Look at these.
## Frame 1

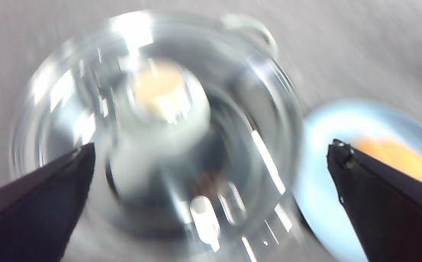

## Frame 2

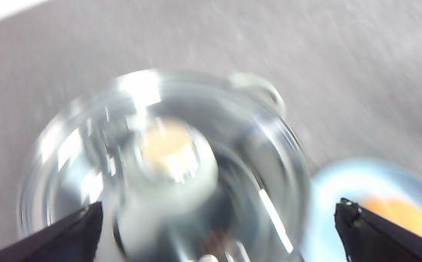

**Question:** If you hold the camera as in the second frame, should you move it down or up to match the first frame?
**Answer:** down

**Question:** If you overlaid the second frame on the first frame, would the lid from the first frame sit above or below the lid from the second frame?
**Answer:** above

